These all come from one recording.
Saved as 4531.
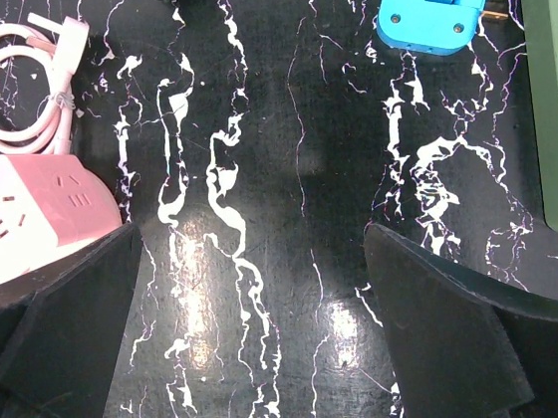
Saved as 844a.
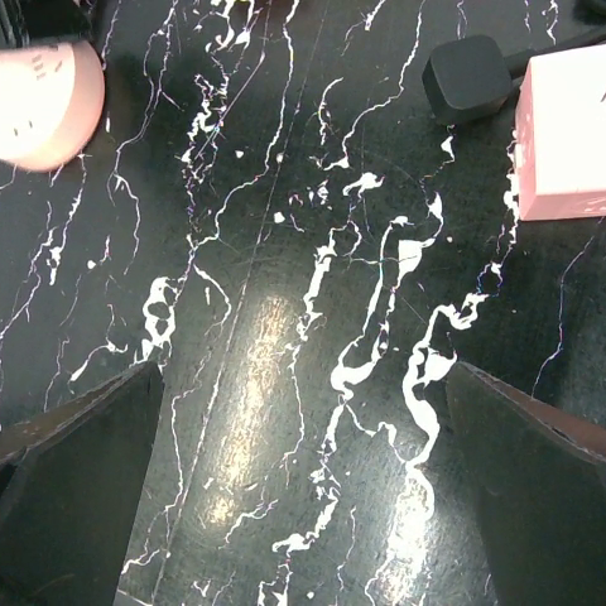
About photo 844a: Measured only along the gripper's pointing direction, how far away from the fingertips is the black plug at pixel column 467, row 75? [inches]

5.9

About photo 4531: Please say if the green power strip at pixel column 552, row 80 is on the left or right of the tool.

right

